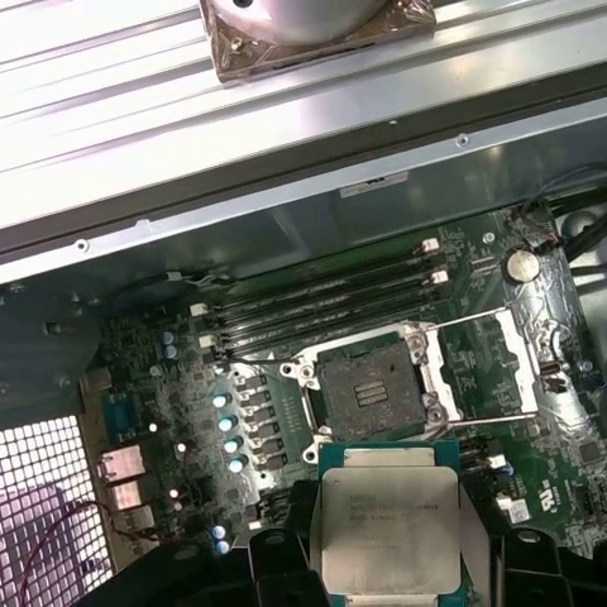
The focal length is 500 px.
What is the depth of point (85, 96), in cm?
35.2
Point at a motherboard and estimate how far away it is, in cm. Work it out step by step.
Pixel: (434, 334)
Edge pixels: (109, 485), (597, 370)
Apparent size = sqrt((597 - 109)^2 + (485 - 370)^2) = 501 px
Actual size ≈ 30.1 cm
Depth = focal length * actual size / apparent size = 500 * 30.1 / 501 = 30.0 cm
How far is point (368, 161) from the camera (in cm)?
17.4
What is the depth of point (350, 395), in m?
0.31
